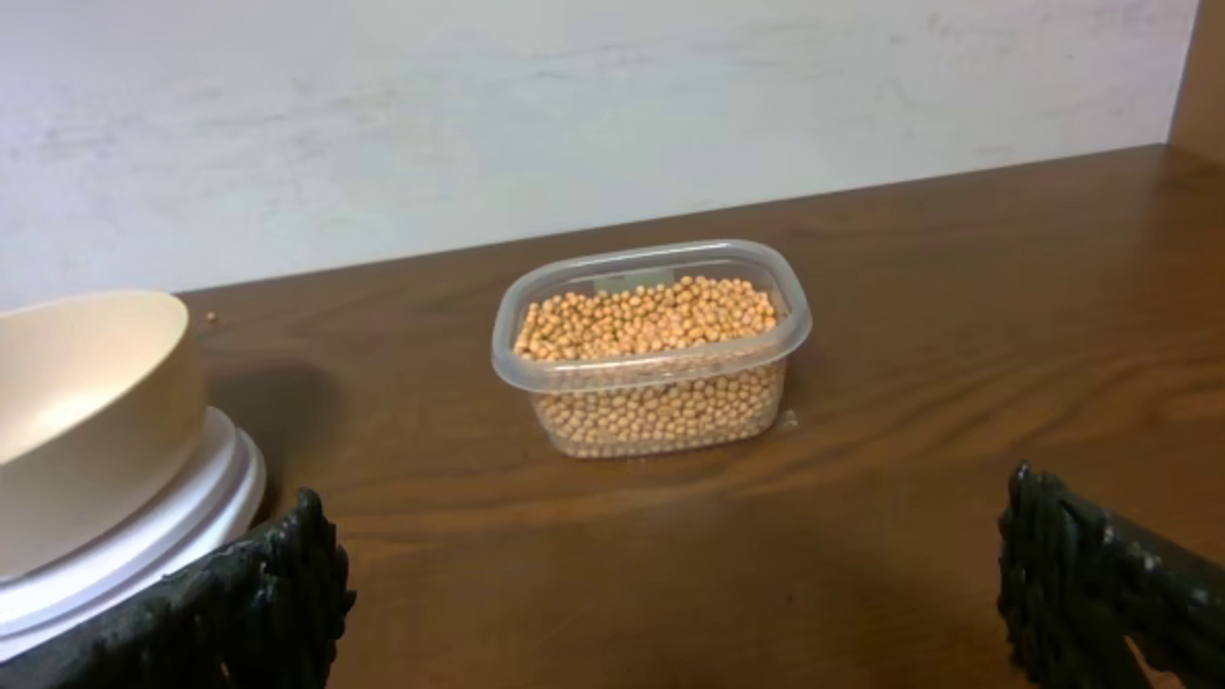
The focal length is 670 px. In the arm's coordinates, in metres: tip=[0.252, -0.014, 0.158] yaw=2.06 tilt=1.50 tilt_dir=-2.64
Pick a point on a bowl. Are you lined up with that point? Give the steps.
Bowl: pixel (85, 430)
Going straight down, the gripper lands: below the image
Error right in the image ≈ -0.234 m
Error up in the image ≈ 0.138 m
Image right, in the arm's axes = (cos(yaw), sin(yaw)) = (cos(2.06), sin(2.06)) = (-0.470, 0.883)
Image up, in the arm's axes = (-sin(yaw), cos(yaw)) = (-0.883, -0.470)
Move = error right × image right + error up × image up = -0.234 × (-0.470, 0.883) + 0.138 × (-0.883, -0.470) = (-0.012, -0.271) m
New position = tip + move = (0.252, -0.014) + (-0.012, -0.271) = (0.240, -0.285) m
Length of the move = √((-0.012)² + (-0.271)²) = 0.271 m
Lined up (within 0.02 m)? 0.271 ≥ 0.02, so no
